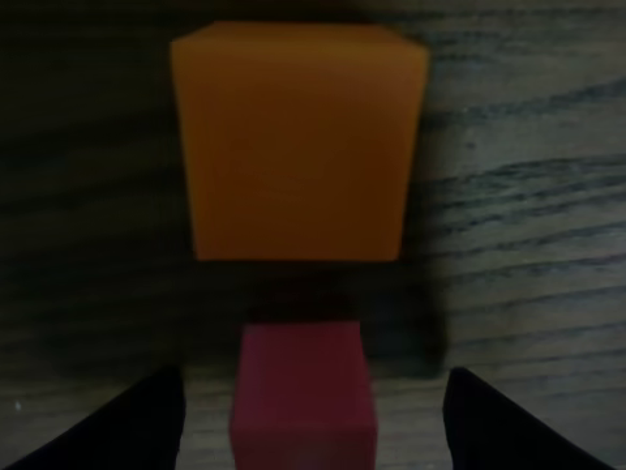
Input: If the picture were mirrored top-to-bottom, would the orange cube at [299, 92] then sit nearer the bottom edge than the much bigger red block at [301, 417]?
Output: yes
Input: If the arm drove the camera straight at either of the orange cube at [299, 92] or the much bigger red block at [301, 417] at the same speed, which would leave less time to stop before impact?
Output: the orange cube
